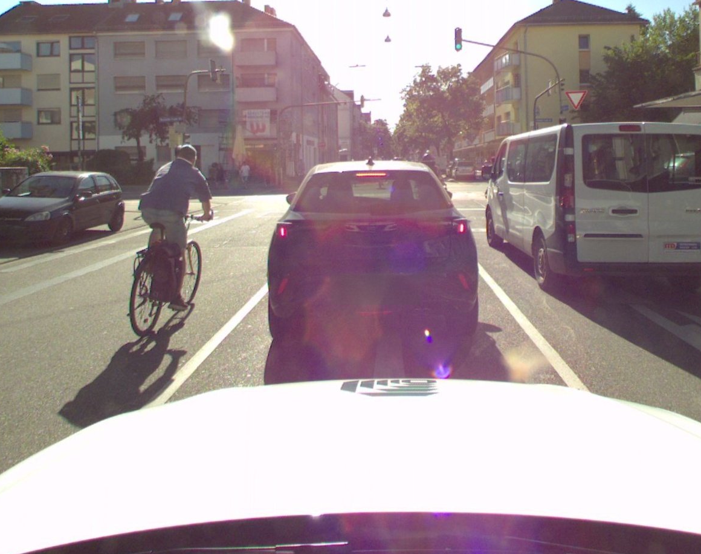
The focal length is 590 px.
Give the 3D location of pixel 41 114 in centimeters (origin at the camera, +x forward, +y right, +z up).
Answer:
(4944, -2601, 1367)

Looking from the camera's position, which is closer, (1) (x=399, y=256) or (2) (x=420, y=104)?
(1) (x=399, y=256)

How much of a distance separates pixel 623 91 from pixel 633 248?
123ft

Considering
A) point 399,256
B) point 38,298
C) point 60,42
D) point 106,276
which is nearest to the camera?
point 399,256

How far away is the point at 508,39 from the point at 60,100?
125 ft

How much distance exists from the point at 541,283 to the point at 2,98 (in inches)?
2002

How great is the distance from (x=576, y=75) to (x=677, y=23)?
9840 mm

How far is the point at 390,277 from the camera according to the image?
15.1ft

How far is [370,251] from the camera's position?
4.69m

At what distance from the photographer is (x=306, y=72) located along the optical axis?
52584mm

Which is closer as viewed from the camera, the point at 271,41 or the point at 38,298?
the point at 38,298

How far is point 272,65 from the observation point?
4458 cm

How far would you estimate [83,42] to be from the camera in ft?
159

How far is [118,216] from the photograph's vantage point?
14.6m

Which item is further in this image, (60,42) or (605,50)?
(60,42)

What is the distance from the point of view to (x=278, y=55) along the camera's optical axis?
4500cm

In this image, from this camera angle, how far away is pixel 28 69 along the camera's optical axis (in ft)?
153

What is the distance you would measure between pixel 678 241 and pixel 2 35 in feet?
179

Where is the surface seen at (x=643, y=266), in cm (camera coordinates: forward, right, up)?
(608, 309, 12)

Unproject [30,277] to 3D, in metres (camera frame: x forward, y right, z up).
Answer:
(8.75, -4.50, 0.06)

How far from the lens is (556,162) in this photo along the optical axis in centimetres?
623

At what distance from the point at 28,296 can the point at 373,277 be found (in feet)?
15.9

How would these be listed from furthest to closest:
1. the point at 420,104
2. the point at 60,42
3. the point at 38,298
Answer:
the point at 420,104 → the point at 60,42 → the point at 38,298
